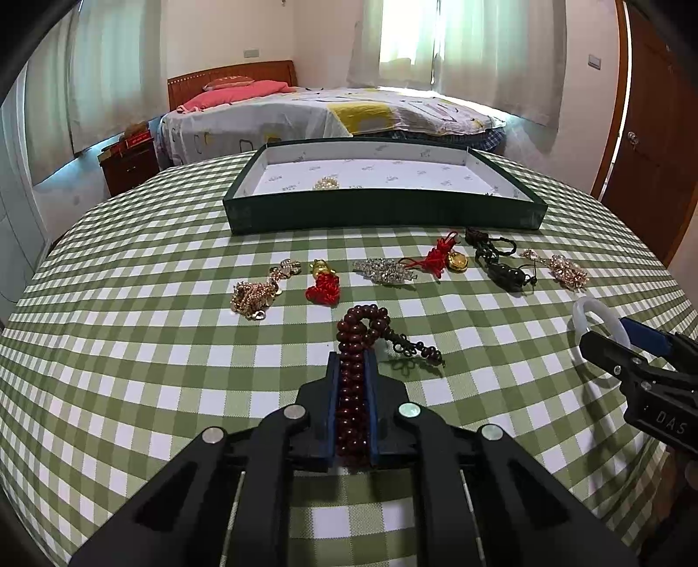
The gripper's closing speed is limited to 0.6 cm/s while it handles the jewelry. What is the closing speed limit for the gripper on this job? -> The gripper's closing speed limit is 0.6 cm/s.
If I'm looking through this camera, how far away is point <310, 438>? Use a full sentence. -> In this image, the depth of point <310, 438> is roughly 0.065 m.
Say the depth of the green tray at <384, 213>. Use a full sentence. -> The scene depth at the green tray at <384, 213> is 0.222 m.
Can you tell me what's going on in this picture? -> A black gripper holds a string of dark reddish-brown beads over a checked tablecloth, with other jewelry and an open box on the table and a bed in the background.
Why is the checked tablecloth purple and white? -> The checked tablecloth is actually green and white, not purple.
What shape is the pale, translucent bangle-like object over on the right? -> It is shaped like a round ring.
